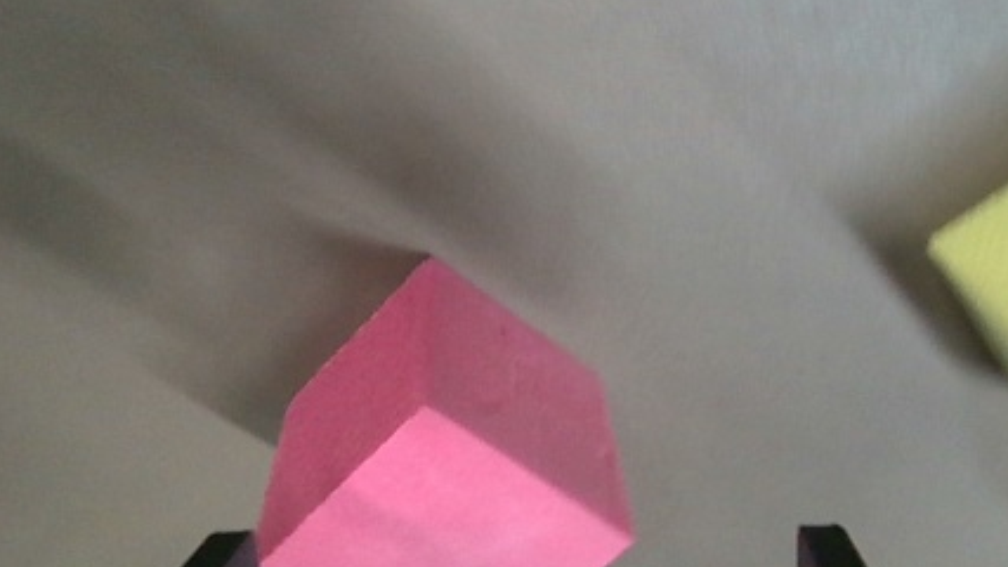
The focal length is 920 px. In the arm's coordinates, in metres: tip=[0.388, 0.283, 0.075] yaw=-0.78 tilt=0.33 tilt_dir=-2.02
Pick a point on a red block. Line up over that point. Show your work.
Red block: at (447, 497)
Spot straight below the gripper: (521, 431)
Offset right in the picture ≈ -0.016 m
Offset up in the picture ≈ -0.007 m
Picture right, in the arm's axes = (cos(yaw), sin(yaw)) = (cos(-0.78), sin(-0.78)) = (0.711, -0.703)
Picture up, in the arm's axes = (-sin(yaw), cos(yaw)) = (0.703, 0.711)
Move = offset right · picture right + offset up · picture up = -0.016 · (0.711, -0.703) + (-0.007) · (0.703, 0.711) = (-0.016, 0.006) m
Target = tip + move = (0.388, 0.283) + (-0.016, 0.006) = (0.372, 0.289) m
Length of the move = √((-0.016)² + 0.006²) = 0.017 m
Lined up to begin with (within 0.02 m)? 0.017 < 0.02, so yes
